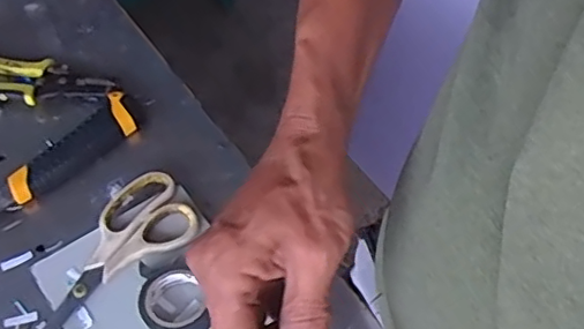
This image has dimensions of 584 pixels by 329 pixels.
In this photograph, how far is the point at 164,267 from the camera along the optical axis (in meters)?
0.538

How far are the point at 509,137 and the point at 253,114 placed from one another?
129.6cm

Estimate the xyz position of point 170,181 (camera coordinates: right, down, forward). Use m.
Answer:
(-0.105, 0.016, 0.578)

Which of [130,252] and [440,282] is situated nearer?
[440,282]

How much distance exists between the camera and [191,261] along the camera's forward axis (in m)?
0.321

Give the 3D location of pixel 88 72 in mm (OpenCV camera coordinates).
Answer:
(-197, -89, 665)

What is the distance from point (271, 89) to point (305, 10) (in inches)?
48.83

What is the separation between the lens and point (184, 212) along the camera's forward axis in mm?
562

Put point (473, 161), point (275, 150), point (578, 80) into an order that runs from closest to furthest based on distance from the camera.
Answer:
1. point (578, 80)
2. point (473, 161)
3. point (275, 150)

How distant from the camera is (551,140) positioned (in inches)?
9.03

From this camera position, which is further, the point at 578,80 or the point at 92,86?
the point at 92,86

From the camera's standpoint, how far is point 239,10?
173.9 centimetres

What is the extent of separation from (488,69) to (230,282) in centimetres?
15.2

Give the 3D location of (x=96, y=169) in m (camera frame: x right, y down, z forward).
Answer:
(-0.176, 0.005, 0.611)

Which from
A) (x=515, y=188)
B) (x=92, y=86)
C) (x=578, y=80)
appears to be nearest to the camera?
(x=578, y=80)

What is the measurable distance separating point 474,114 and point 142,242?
33.7cm

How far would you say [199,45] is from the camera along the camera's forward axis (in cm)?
166.0

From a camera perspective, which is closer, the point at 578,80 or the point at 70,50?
the point at 578,80

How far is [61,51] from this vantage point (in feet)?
2.249

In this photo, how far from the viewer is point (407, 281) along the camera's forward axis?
0.319 metres

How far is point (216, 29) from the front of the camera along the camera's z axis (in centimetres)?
169.5

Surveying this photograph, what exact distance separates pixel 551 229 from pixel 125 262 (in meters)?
0.378

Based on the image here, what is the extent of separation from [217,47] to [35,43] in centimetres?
101.2
